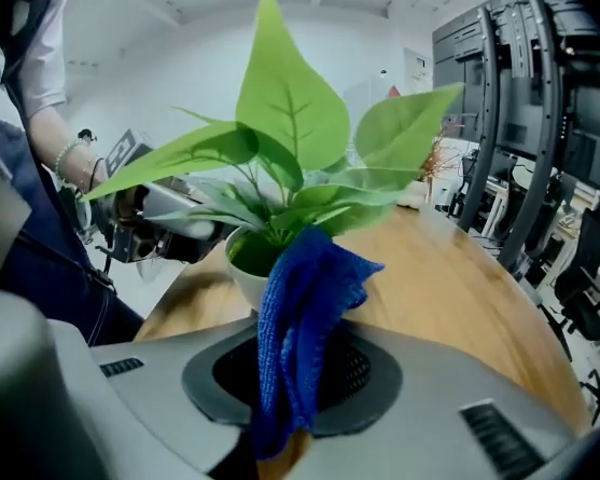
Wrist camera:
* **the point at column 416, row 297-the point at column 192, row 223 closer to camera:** The point at column 192, row 223
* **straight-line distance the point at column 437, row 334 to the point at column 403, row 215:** 33.1 centimetres
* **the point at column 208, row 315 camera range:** 16.9 centimetres
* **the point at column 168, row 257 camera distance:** 18.7 centimetres
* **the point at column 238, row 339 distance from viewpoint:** 7.0 centimetres
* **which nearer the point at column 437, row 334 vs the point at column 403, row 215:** The point at column 437, row 334
